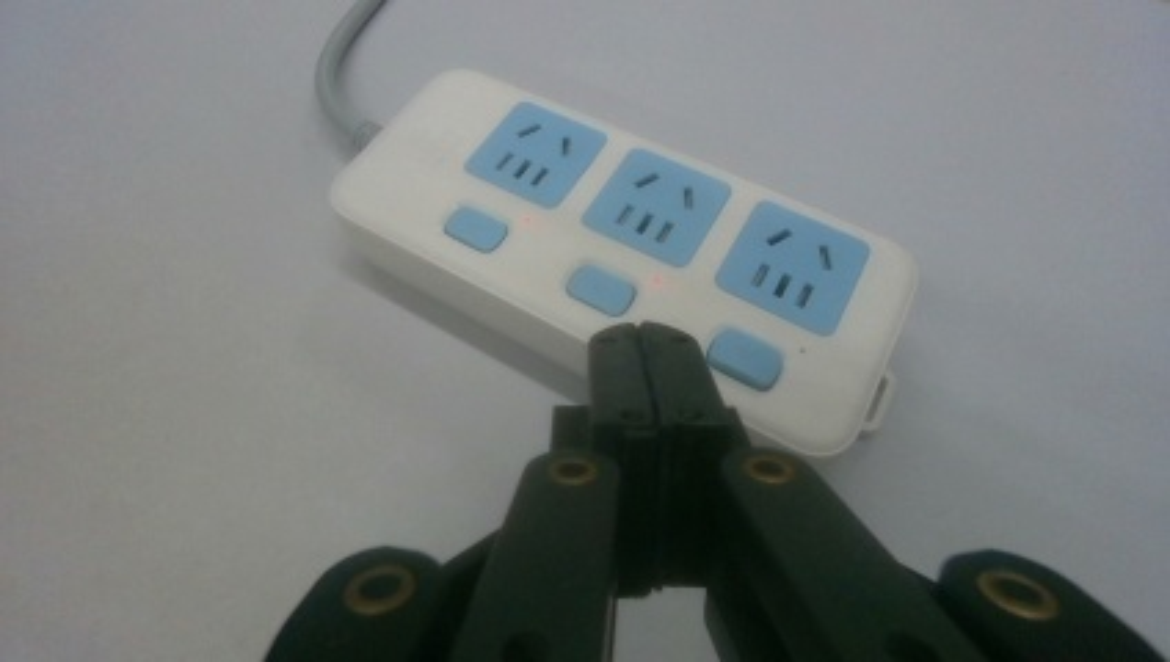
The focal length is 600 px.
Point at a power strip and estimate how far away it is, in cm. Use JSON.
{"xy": [569, 230], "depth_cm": 17.1}
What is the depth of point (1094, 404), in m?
0.174
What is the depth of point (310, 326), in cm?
19.3
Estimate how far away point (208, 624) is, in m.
0.155
